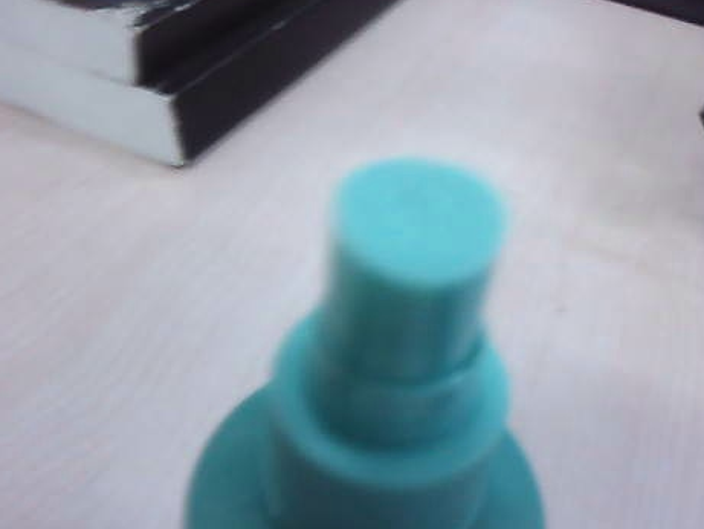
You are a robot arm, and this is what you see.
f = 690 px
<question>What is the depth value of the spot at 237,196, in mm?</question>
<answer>248 millimeters or so.</answer>
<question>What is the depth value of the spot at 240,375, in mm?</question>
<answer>189 millimeters or so.</answer>
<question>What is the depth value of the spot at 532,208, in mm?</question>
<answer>254 millimeters or so.</answer>
